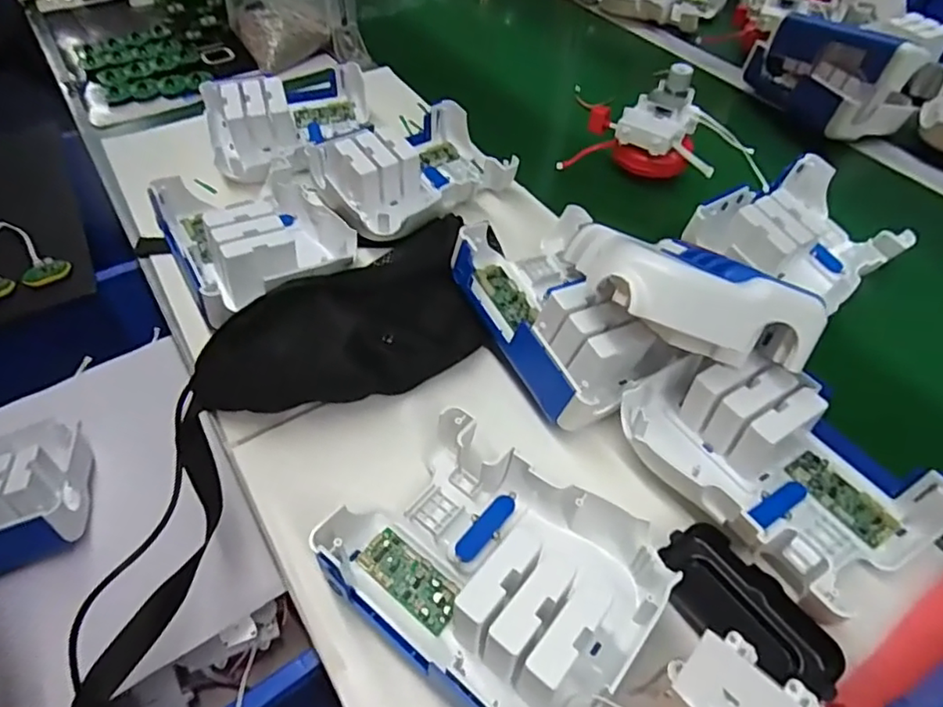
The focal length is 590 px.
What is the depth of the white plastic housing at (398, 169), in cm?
61.9
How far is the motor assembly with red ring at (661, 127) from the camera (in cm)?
64.7
